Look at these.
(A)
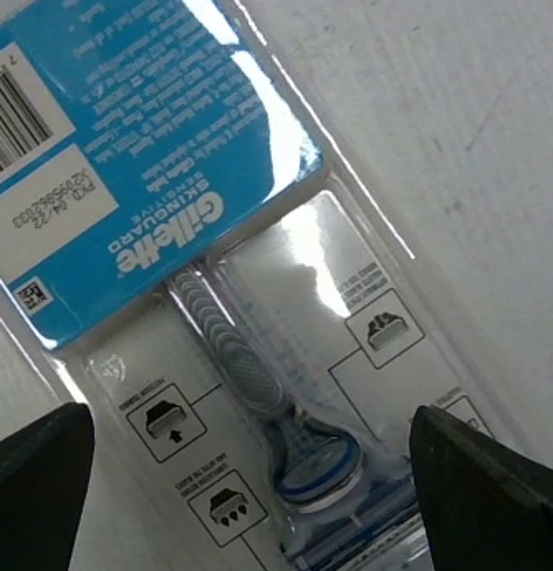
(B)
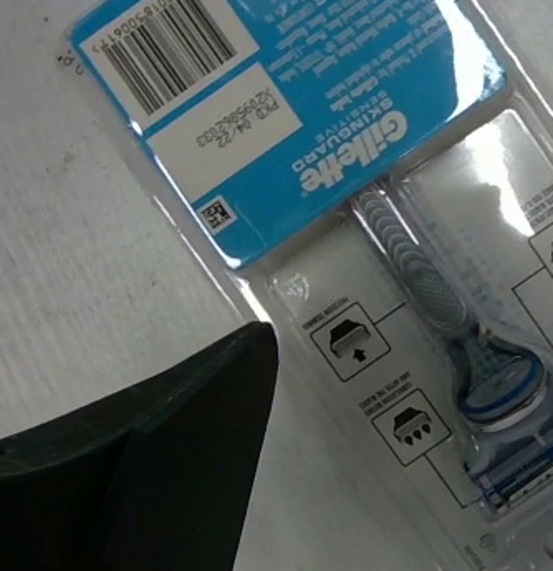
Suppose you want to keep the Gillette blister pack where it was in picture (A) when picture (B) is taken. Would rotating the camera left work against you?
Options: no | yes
yes
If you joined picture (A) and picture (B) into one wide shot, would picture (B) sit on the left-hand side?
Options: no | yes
yes
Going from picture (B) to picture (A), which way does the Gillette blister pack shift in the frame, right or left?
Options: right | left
left
